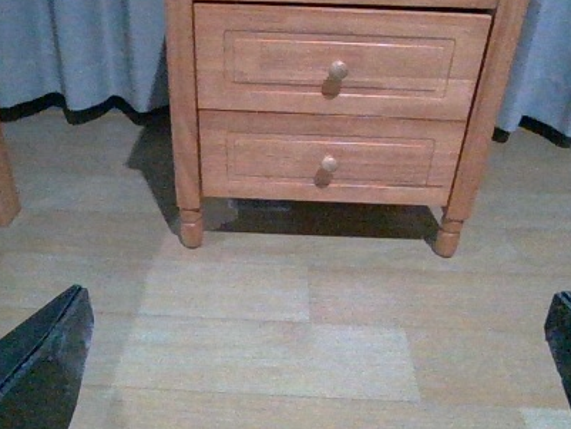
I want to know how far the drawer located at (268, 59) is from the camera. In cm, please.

72.1 centimeters.

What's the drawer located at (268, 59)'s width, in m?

0.133 meters.

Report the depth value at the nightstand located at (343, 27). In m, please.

0.697 meters.

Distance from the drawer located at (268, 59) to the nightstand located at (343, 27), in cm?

10.1 centimeters.

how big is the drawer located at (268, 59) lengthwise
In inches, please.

14.0 inches.

